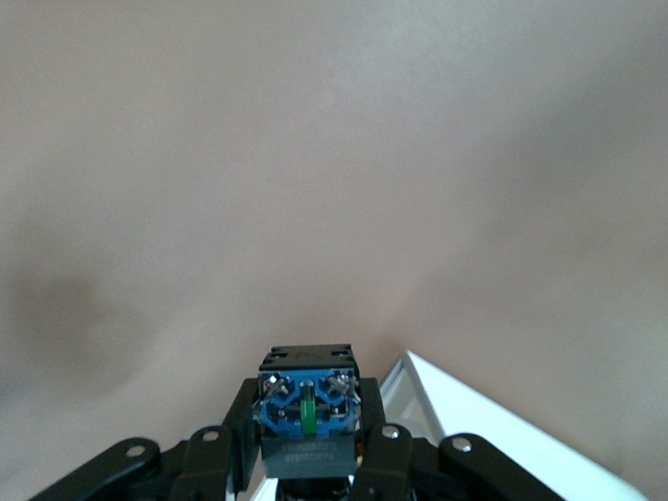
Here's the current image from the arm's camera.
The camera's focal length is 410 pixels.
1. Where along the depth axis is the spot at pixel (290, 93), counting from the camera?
43.2 centimeters
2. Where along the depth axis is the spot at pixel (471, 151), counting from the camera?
44.4 centimeters
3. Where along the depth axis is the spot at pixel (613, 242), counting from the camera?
46.3 centimeters
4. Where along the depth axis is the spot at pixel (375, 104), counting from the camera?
43.4 centimeters
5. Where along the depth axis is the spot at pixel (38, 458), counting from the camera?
50.9 centimeters
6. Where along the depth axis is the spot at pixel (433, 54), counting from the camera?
42.5 centimeters
